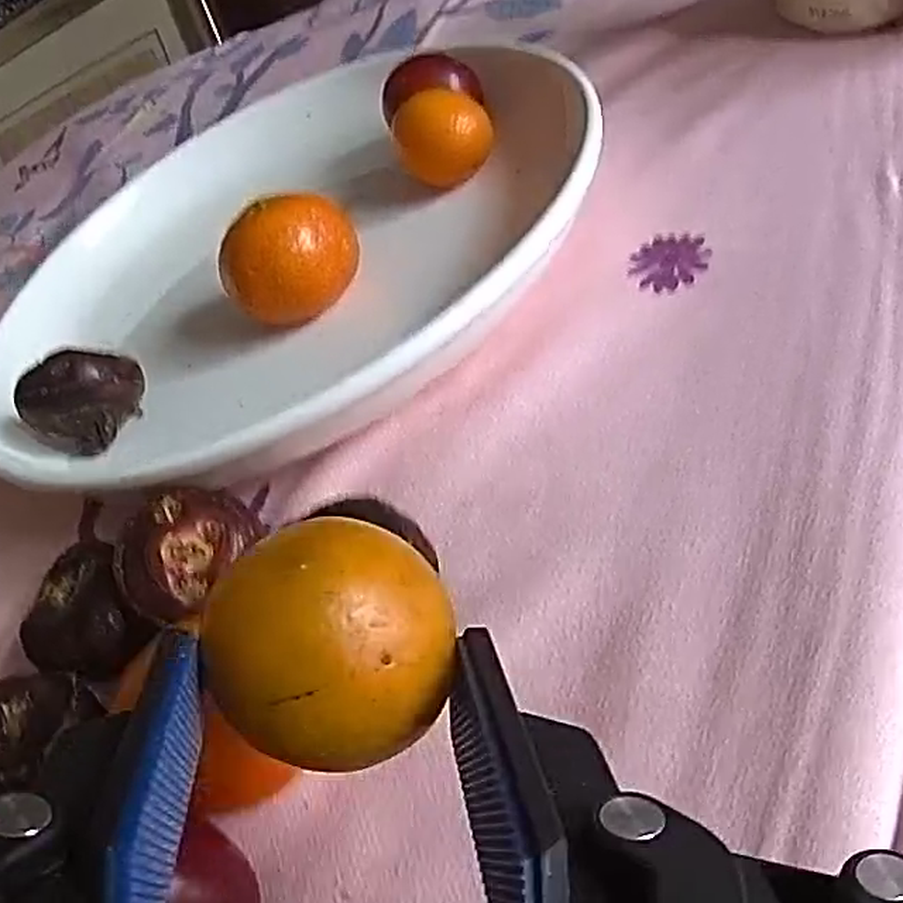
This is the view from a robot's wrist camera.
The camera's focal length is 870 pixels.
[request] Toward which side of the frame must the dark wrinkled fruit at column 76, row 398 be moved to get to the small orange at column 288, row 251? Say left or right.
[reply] right
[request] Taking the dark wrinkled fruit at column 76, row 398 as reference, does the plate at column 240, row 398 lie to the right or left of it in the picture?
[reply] right
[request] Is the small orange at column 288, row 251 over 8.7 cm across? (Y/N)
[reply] N.
